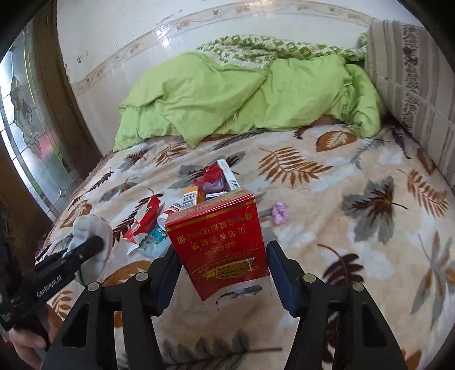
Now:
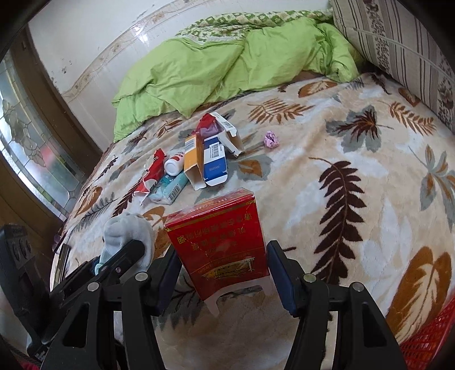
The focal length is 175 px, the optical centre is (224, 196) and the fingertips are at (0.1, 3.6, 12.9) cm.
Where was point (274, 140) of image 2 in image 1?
[284, 216]
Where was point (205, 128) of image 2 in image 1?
[209, 182]
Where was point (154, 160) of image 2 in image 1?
[147, 210]
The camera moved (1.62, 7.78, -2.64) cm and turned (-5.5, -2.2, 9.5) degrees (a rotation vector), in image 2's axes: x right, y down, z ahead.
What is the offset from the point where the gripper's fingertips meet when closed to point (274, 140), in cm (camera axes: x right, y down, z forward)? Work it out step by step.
Match in image 1: (284, 216)
Lens distortion: small
Without the rotation = (284, 216) rotated by (5.5, 2.2, -9.5) degrees = (292, 189)
Shift in y = 189 - 140 = 49 px
Pixels from centre = 189 - 196 = -7 px
Depth = (focal length × move down - pixels from centre × move ahead) / shift = (175 × 7.78 - (-7) × (-2.64)) / 49 = (1361.5 - 18.48) / 49 = 1343.02 / 49 = 27.4 cm
Right of the camera ≈ 8.3 cm
Down from the camera ≈ -9.2 cm
From the fingertips = (right, down, depth) - fingertips = (8.3, -9.2, 27.4) - (0.1, 3.6, 12.9) = (8.2, -12.8, 14.5) cm
Between the fingers? no
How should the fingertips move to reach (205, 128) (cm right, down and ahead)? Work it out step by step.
Match in image 1: (209, 182)
Lens distortion: too large to triangulate
Estimated depth ≈ 29.4 cm
Right of the camera ≈ -3.4 cm
Down from the camera ≈ -12.1 cm
From the fingertips = (right, down, depth) - fingertips = (-3.4, -12.1, 29.4) - (0.1, 3.6, 12.9) = (-3.5, -15.7, 16.5) cm
Between the fingers? no
